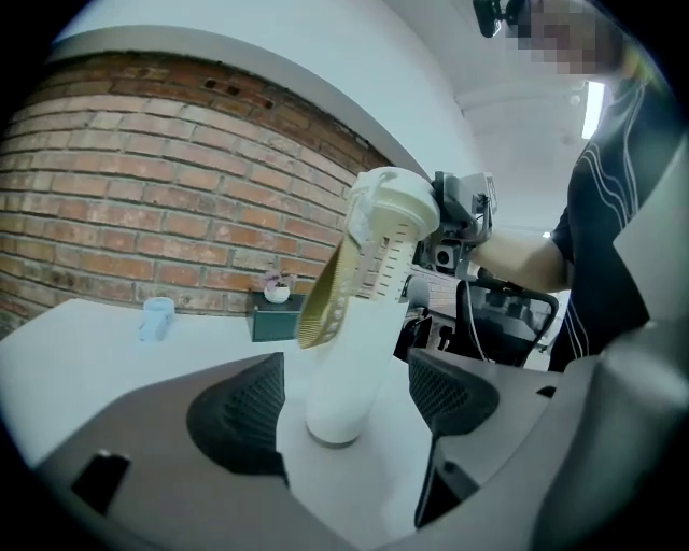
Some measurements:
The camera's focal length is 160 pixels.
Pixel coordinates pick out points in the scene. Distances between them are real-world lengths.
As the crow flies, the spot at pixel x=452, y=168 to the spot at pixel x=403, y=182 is 116.8 cm.
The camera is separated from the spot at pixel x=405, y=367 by 31.7 cm.
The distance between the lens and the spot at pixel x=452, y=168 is 83.6 cm.
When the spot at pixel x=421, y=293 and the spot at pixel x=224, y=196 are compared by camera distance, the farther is the spot at pixel x=421, y=293.
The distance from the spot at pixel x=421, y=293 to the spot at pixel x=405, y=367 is 66.2 cm.
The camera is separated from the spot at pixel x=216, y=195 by 31.0 cm.
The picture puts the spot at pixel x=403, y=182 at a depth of 10.4 cm.
